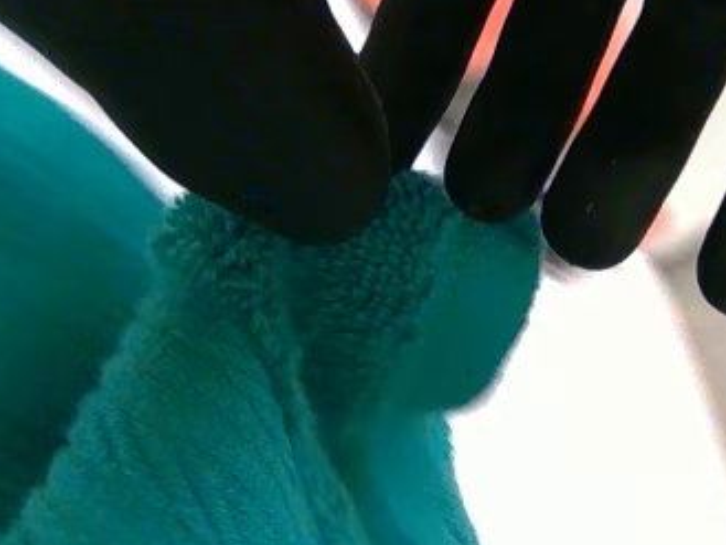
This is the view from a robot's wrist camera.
Q: Tell me how far into the scene pixel column 663, row 420 sits, measured from the camera. Give it in mm. Answer in JSON.
A: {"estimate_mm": 610}
Q: How far does the camera sit from pixel column 705, row 504 (mm)? Answer in JSON.
A: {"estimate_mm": 593}
Q: How far does the camera sit from pixel column 656, row 479 (mm)? Answer in JSON.
A: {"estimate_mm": 526}
